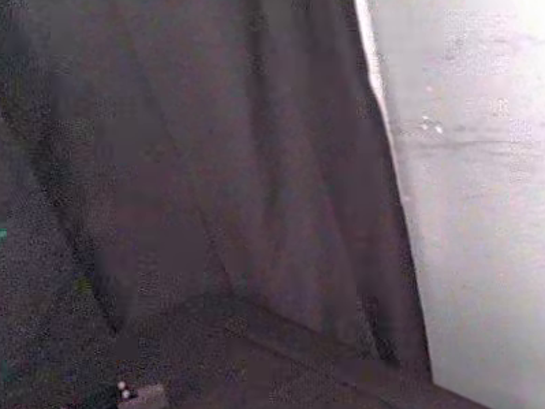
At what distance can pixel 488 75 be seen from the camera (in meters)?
0.67

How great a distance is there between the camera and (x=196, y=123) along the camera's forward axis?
2.632 ft

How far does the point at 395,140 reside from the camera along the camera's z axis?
2.760 feet

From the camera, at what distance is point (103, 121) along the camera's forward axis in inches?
30.01

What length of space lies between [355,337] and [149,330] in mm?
352

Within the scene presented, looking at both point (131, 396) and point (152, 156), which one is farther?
point (152, 156)

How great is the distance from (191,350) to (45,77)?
0.39 meters

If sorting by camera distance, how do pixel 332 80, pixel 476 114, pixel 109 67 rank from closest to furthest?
pixel 476 114 < pixel 109 67 < pixel 332 80

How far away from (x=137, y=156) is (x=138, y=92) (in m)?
0.09

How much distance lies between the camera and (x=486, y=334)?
2.664ft

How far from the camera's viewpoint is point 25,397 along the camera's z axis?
2.318ft

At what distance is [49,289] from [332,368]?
419 millimetres

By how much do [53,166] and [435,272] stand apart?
23.11 inches

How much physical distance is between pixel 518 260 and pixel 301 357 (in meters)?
0.35

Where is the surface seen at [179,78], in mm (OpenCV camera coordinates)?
(-126, -173, 782)

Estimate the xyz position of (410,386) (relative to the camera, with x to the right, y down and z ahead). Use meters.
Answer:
(0.136, 0.179, 0.508)

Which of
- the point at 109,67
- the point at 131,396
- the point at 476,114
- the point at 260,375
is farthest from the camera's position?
the point at 109,67

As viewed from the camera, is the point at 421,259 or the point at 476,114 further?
the point at 421,259

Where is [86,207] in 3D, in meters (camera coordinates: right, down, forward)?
(-0.253, 0.006, 0.773)

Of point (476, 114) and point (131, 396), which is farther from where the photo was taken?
point (476, 114)

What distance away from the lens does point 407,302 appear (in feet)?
2.88

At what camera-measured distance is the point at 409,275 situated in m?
0.87

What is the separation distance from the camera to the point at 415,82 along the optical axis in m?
0.77
